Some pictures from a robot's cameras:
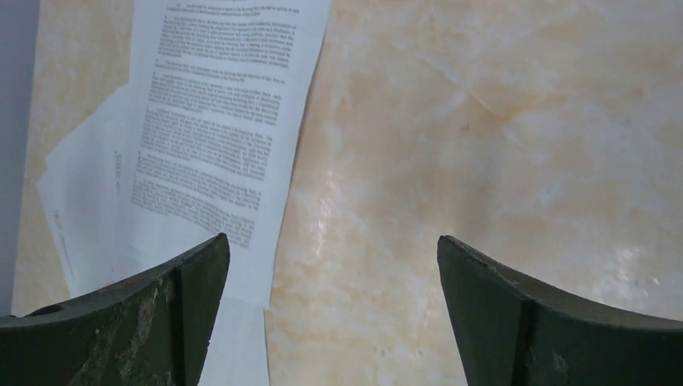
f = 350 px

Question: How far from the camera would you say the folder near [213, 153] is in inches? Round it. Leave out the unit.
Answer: 13

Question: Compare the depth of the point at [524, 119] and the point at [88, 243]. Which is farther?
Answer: point at [88, 243]

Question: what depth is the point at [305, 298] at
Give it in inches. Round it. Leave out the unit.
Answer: 11

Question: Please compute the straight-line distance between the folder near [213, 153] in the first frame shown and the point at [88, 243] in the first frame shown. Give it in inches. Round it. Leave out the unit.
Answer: 9

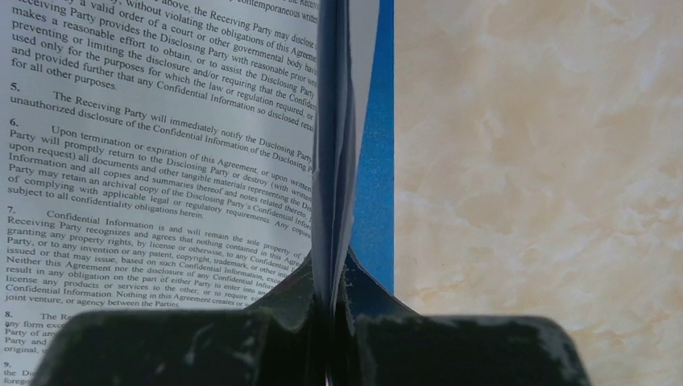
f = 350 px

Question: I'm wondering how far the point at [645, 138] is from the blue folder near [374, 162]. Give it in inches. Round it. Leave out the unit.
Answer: 6

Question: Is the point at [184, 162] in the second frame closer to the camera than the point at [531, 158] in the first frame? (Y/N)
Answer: Y

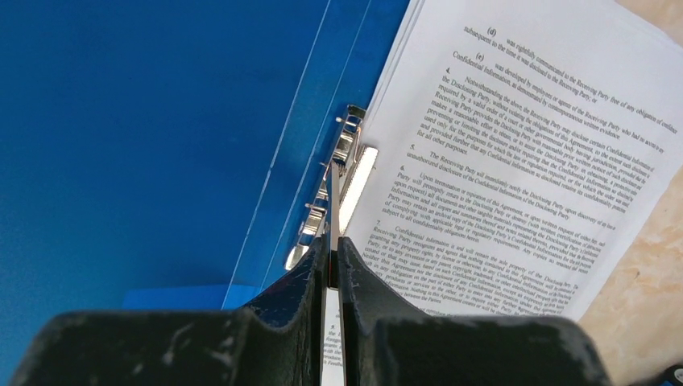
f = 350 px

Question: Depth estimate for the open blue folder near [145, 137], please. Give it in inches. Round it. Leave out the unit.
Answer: 7

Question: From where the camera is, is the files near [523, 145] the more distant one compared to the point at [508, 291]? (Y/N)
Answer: N

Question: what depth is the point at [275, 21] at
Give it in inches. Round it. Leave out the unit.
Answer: 6

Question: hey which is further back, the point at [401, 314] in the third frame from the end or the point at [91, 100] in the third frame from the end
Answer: point at [91, 100] in the third frame from the end

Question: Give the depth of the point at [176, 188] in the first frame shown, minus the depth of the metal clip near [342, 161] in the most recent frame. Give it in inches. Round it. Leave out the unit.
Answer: 6

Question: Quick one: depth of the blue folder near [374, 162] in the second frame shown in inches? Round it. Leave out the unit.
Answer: 6

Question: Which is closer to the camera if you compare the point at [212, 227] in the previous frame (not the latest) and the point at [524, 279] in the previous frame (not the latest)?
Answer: point at [212, 227] in the previous frame (not the latest)

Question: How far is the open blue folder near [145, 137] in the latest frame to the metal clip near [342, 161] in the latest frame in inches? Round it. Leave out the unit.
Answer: 4

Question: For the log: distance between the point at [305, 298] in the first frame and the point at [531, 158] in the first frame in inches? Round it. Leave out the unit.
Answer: 8

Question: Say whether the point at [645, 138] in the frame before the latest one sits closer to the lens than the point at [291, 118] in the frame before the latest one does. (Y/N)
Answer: N

